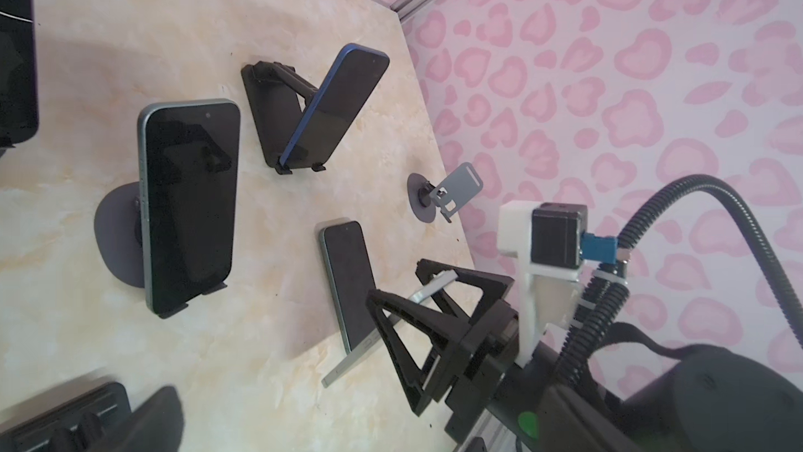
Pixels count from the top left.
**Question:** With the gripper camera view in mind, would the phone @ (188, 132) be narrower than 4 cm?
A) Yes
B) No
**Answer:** B)

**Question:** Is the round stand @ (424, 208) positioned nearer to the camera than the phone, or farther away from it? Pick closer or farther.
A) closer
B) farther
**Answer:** B)

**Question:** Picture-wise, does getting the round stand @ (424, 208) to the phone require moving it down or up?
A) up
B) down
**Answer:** A)

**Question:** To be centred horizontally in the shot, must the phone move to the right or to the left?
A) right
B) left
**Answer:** A)

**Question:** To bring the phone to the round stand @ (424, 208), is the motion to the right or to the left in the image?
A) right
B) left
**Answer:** A)

